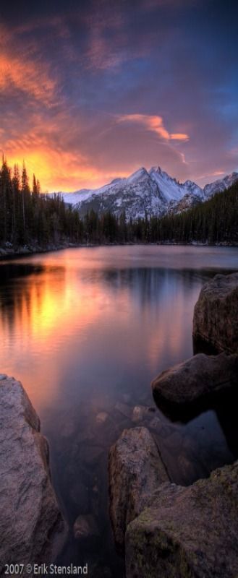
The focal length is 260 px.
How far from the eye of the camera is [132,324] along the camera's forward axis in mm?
14531

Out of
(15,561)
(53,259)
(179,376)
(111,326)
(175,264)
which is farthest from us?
(53,259)

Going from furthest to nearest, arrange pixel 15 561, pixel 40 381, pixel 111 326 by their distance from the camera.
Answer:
1. pixel 111 326
2. pixel 40 381
3. pixel 15 561

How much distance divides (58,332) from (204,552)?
11.7m

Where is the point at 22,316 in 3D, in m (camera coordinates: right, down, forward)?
(-5.94, 1.71, 15.84)

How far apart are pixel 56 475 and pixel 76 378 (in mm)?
3841

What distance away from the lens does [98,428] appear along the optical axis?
6.05m

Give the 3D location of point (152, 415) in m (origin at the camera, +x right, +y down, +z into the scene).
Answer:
(0.83, 3.17, 6.46)

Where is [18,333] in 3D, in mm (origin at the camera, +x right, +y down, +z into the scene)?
(-5036, 2228, 12938)

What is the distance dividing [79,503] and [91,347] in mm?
6994

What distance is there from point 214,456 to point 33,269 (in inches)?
1445

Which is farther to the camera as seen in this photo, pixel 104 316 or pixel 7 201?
pixel 7 201

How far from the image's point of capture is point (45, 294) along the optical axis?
896 inches

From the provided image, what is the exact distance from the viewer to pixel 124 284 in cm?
2753

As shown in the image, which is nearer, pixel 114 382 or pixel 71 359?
pixel 114 382

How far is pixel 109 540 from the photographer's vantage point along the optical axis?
379 centimetres

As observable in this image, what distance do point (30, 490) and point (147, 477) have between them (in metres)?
1.70

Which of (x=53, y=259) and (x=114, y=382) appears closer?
(x=114, y=382)

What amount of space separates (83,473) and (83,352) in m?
6.05

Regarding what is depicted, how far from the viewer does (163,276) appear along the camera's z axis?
3241cm

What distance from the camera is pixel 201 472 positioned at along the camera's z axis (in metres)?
4.93

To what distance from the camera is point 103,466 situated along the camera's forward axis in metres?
5.00

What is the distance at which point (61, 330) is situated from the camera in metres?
13.5
